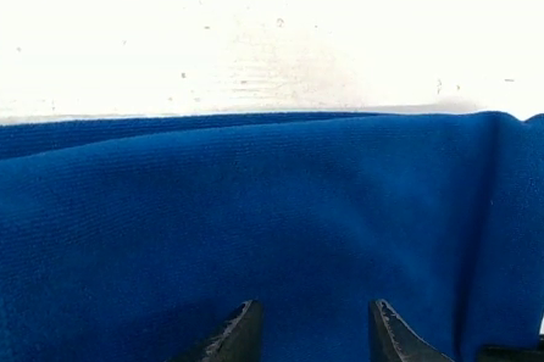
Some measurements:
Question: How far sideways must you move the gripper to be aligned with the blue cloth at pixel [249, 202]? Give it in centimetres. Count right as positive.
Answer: -2.5

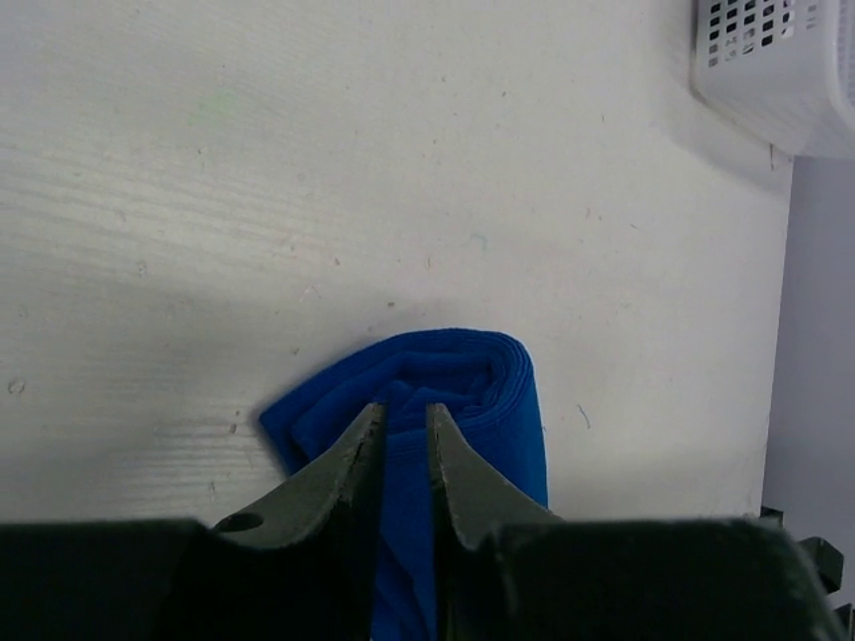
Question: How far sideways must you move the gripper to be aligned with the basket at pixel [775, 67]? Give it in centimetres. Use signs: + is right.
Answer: +25.3

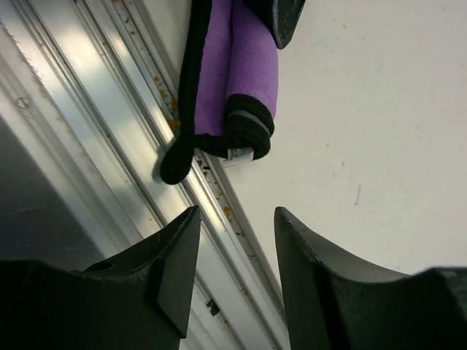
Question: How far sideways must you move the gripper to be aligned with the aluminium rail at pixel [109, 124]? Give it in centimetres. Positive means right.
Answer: -8.7

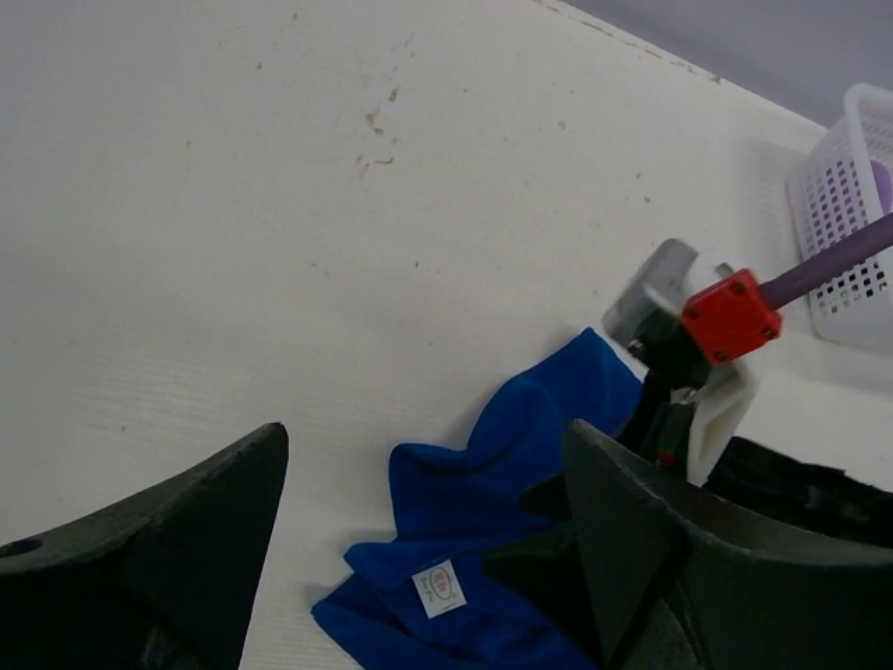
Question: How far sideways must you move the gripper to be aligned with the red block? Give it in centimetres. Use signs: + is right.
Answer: +7.5

